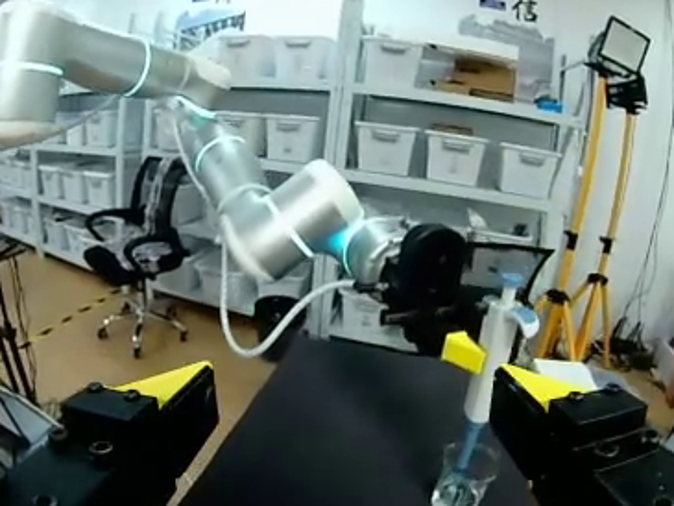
The depth of the spot at pixel (314, 414) is 55 cm.
In this image, the depth of the spot at pixel (451, 187) is roughly 171 cm.
Behind the spot at pixel (525, 19), at a greater camera distance, sits the spot at pixel (58, 2), by 75 cm.
Looking through the camera, the spot at pixel (154, 259) is about 176 cm away.
The depth of the spot at pixel (253, 375) is 180 cm.
Taking depth into account, the spot at pixel (154, 259) and the spot at pixel (525, 19) are 244 cm apart.
The actual distance between the spot at pixel (451, 187) and the spot at pixel (58, 2) is close to 410 cm.
